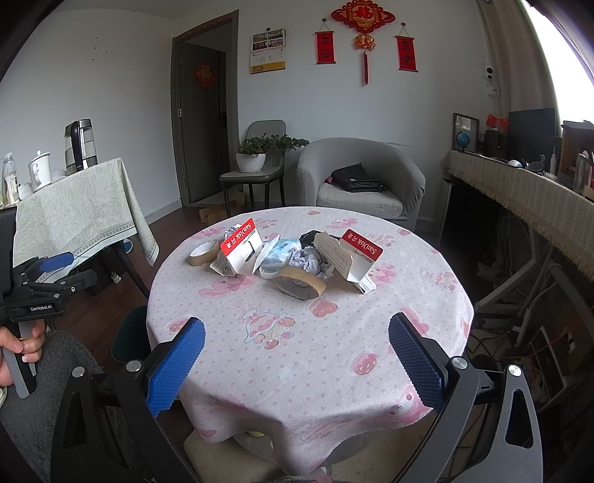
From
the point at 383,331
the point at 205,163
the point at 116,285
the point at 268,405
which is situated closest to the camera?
the point at 268,405

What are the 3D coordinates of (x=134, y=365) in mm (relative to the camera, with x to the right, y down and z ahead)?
(-60, 43, 61)

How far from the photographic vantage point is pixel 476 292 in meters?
0.980

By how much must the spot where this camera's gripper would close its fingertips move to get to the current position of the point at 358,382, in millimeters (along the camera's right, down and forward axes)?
(53, 79, 41)

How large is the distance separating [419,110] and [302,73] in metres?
0.936

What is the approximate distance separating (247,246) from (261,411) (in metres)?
0.224

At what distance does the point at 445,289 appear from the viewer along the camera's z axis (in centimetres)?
26.9

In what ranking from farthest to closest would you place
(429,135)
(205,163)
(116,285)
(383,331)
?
(205,163), (429,135), (116,285), (383,331)

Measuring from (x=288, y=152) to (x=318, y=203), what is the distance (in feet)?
2.466

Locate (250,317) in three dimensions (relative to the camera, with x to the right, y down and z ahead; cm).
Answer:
(-5.2, 7.5, 24.7)

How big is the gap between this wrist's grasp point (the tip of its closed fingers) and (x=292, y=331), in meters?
0.110

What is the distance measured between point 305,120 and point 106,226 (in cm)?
154.6

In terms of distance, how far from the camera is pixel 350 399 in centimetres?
15.6

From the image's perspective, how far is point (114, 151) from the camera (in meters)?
1.405

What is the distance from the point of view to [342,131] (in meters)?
1.537

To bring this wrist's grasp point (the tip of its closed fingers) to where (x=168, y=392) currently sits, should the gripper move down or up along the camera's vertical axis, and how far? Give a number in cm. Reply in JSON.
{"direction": "down", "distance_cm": 1.8}

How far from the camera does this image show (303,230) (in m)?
0.448

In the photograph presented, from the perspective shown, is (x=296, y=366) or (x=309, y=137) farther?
(x=309, y=137)

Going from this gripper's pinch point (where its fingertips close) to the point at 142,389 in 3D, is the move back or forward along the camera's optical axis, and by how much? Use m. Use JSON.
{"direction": "back", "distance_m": 0.076}

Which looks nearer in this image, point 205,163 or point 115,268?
point 115,268

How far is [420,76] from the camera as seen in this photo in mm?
1120

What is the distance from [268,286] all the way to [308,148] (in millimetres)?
1223

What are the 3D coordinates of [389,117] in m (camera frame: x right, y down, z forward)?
(0.689, -0.981, 1.370)

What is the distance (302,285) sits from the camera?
0.279 metres

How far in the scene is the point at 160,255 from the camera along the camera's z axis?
1420 millimetres

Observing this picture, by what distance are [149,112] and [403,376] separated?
2.599 m

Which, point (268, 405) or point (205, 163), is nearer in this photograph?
point (268, 405)
